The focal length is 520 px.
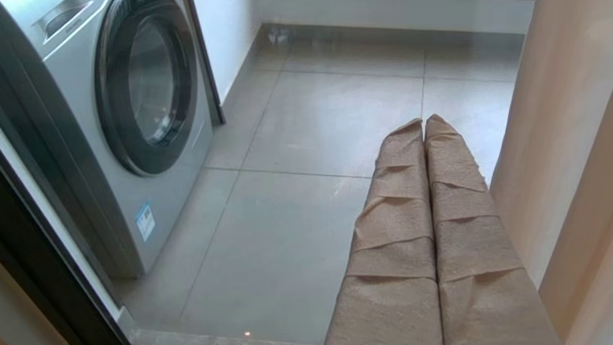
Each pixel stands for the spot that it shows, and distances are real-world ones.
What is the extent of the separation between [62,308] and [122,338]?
0.156 metres

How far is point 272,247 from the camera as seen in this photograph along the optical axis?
1.401 m

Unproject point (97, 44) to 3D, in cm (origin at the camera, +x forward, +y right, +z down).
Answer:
(107.1, -40.0, -24.8)

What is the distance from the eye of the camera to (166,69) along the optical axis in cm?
131.8

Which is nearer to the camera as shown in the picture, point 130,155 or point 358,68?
point 130,155

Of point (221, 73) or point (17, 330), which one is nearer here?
point (17, 330)

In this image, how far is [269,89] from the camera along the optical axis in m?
1.786

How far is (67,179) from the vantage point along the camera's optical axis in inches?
44.28

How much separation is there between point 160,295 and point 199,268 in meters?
0.111

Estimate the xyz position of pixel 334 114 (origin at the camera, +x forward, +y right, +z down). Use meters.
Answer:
(1.675, 0.096, -0.184)

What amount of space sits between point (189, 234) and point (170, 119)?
32.1cm

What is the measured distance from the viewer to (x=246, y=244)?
1419mm

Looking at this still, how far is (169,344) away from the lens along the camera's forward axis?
4.032 feet

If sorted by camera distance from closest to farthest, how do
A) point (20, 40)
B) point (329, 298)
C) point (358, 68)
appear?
point (20, 40) < point (329, 298) < point (358, 68)

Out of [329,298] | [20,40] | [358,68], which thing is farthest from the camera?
[358,68]

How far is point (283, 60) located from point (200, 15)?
1.446 feet

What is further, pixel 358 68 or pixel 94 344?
pixel 358 68

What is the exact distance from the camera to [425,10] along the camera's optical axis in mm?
1754

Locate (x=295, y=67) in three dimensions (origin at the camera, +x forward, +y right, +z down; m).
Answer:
(1.843, -0.033, -0.365)

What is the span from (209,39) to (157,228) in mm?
563

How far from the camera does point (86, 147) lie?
1.083m

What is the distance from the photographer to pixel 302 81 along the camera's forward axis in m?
1.789

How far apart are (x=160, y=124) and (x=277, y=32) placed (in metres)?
0.812
